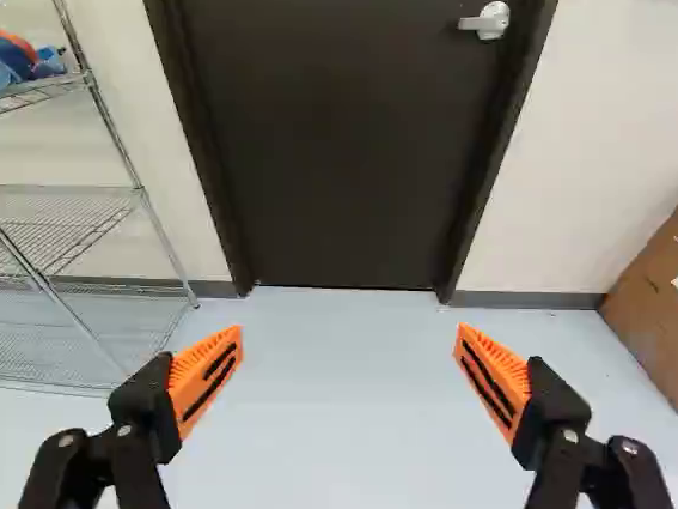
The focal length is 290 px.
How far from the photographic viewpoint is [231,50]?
0.84 metres

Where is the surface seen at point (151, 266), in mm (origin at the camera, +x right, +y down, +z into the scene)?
(-858, 54, 1306)

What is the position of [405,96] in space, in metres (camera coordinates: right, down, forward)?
(0.207, -0.488, 0.900)

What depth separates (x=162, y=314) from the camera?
128.0cm

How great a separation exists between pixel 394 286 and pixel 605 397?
2.939 feet

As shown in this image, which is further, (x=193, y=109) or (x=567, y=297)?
(x=567, y=297)

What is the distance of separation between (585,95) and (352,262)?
961mm

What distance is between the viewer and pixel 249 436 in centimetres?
88.5

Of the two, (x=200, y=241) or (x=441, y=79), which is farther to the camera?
(x=200, y=241)

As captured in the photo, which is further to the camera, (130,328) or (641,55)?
(130,328)

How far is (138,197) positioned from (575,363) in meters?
1.79

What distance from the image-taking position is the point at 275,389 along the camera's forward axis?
100.8 cm

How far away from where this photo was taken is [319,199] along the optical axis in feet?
3.70

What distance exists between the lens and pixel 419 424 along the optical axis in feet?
3.01

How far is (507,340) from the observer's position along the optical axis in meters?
1.18

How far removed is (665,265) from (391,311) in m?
1.04

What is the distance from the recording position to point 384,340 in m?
1.18

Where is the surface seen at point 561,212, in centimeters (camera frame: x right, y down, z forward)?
(82.3, -15.5, 104.7)

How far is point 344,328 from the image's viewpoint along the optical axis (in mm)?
1225

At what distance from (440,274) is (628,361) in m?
0.81

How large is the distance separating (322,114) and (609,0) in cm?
79.0
